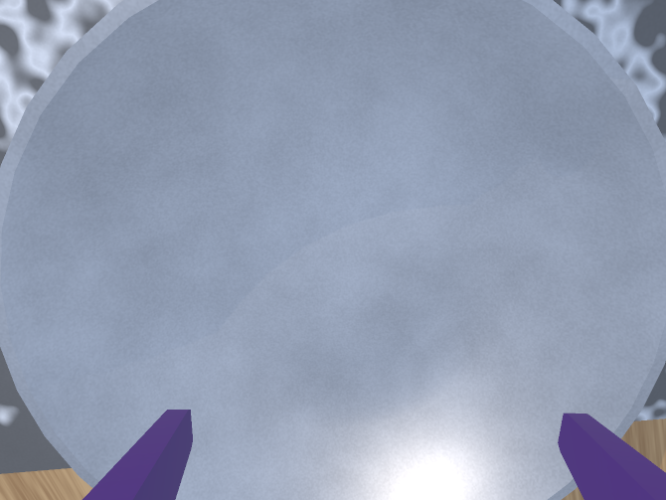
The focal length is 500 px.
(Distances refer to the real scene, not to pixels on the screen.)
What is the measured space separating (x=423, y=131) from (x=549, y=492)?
0.108m

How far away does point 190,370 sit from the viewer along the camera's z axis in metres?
0.159

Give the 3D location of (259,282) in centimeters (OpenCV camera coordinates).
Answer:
(-2.3, 1.0, 15.8)

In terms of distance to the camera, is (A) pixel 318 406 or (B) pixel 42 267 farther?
(A) pixel 318 406

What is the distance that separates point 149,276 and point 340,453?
3.31 inches

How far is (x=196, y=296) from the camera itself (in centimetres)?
15.8

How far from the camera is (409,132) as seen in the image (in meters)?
0.142

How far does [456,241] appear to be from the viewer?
0.507ft

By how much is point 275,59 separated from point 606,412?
12.8cm

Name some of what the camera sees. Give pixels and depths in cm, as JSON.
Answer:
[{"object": "bowl", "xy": [338, 249], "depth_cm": 15.5}]

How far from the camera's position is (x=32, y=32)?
0.139 m

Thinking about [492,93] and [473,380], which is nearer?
[492,93]

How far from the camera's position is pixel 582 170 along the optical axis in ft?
0.413

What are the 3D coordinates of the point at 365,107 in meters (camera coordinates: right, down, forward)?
(0.009, -0.039, 0.138)

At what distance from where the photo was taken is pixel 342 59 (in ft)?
0.414

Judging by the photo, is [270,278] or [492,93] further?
[270,278]

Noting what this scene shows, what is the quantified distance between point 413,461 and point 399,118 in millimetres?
108

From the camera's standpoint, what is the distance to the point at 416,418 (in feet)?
0.543
